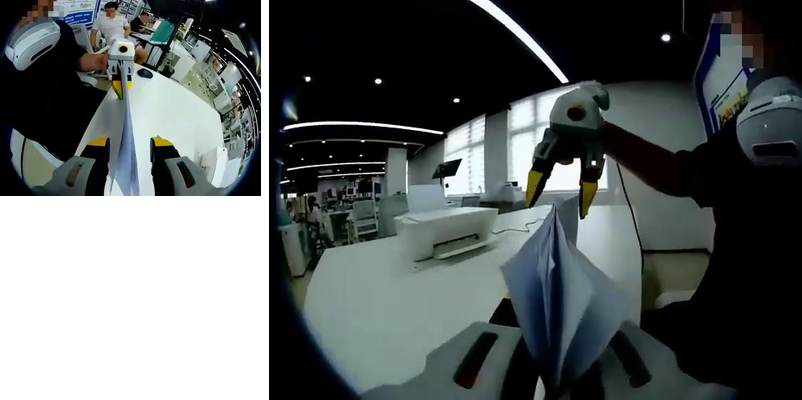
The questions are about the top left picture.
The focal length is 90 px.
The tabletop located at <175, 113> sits 417 mm from the camera.
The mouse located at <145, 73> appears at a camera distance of 502 mm.
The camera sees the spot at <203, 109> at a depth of 519 mm.
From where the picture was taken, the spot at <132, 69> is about 242 mm away.
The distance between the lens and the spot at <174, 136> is 343 mm.
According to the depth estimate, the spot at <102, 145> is 82 mm from the camera.
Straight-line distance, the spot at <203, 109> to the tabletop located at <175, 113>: 375 mm.
